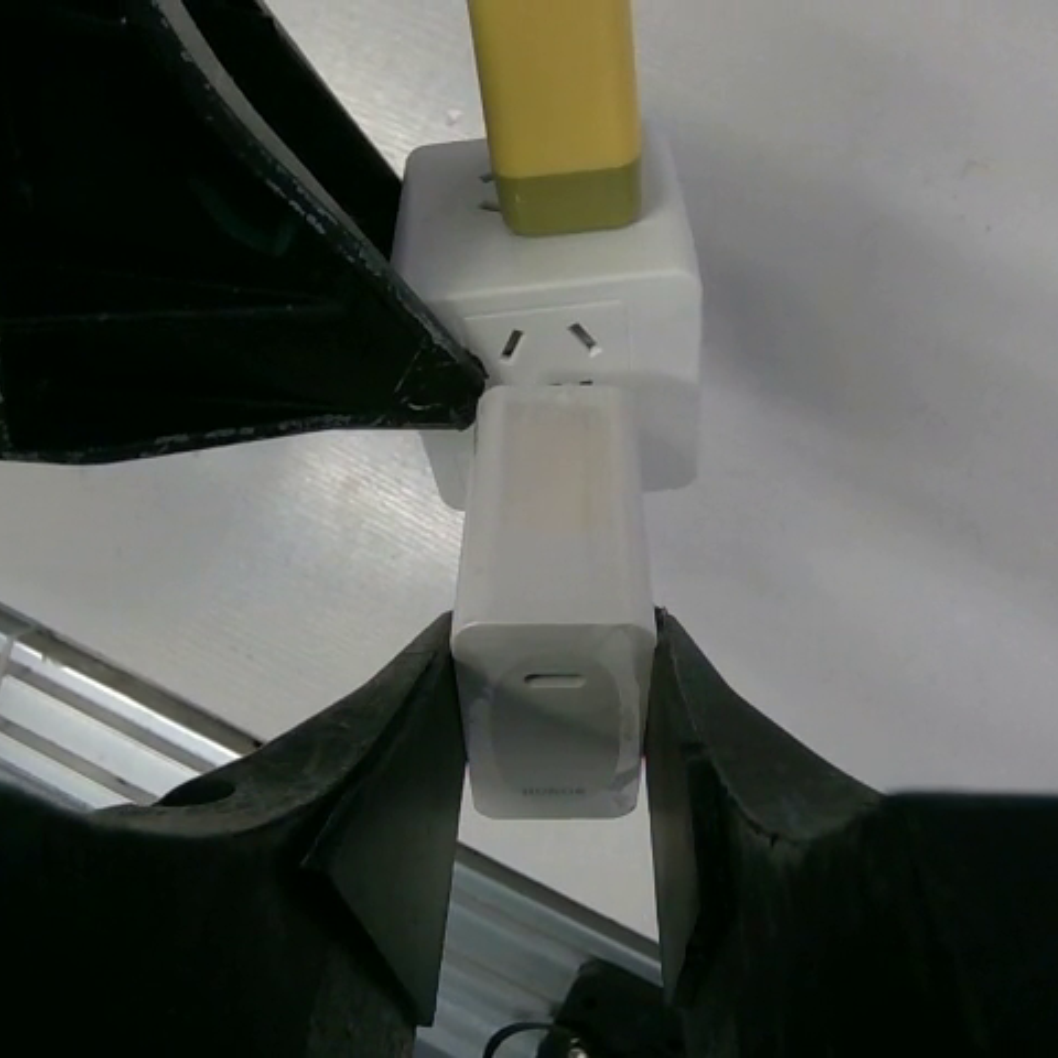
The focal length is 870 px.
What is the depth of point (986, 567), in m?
0.332
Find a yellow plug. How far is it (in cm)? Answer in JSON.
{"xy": [554, 56], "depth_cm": 13.8}
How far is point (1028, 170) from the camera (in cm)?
31.0
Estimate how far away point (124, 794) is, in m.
0.405
